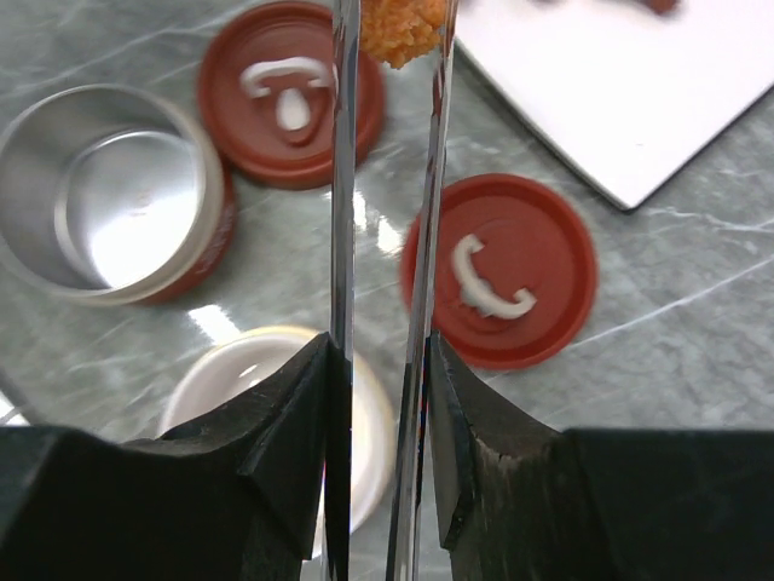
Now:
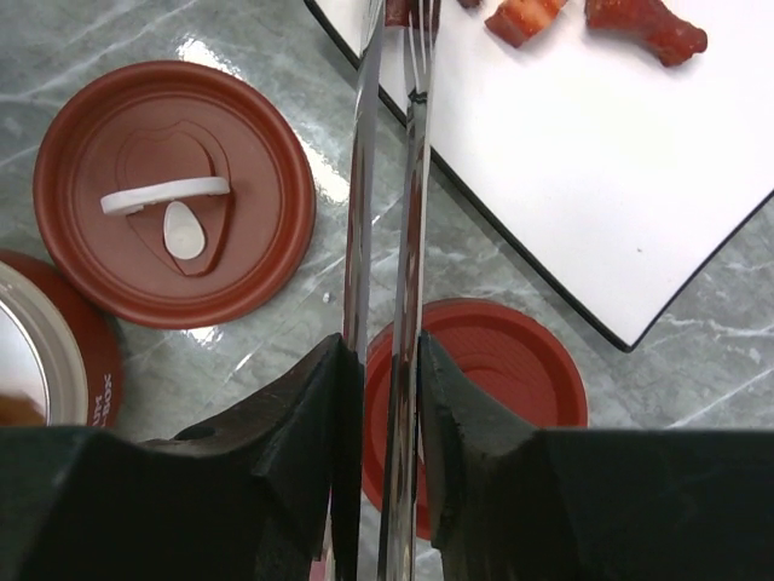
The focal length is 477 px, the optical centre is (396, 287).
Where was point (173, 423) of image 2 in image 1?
[265, 263]
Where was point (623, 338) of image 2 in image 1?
[626, 201]
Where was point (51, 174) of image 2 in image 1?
[208, 70]
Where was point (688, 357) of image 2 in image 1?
[690, 244]
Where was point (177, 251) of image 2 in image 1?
[285, 124]
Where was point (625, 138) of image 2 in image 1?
[626, 63]
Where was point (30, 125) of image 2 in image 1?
[196, 48]
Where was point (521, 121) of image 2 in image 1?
[543, 49]
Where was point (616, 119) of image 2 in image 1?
[618, 49]
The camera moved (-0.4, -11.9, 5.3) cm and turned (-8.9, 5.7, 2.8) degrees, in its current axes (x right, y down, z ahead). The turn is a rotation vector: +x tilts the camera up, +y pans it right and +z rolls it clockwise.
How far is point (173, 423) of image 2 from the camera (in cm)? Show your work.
In image 1: (265, 263)
Lens distortion: small
With the camera's turn undone = (265, 263) rotated by (8.9, -5.7, -2.8) degrees = (206, 193)
Parallax in y = 193 − 423 = -230 px
Pixels from centre = 193 − 287 = -94 px
Depth = (focal length × move down − pixels from centre × move ahead) ÷ parallax = (477 × (-11.9) − (-94) × 5.3) ÷ (-230) = (-5676.3 − (-498.2)) ÷ (-230) = -5178.1 ÷ (-230) = 22.5 cm
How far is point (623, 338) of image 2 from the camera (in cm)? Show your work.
In image 1: (626, 201)
Lens distortion: small
With the camera's turn undone = (626, 201) rotated by (8.9, -5.7, -2.8) degrees = (572, 117)
Parallax in y = 117 − 338 = -221 px
Pixels from centre = 117 − 287 = -170 px
Depth = (focal length × move down − pixels from centre × move ahead) ÷ parallax = (477 × (-11.9) − (-170) × 5.3) ÷ (-221) = (-5676.3 − (-901)) ÷ (-221) = -4775.3 ÷ (-221) = 21.6 cm
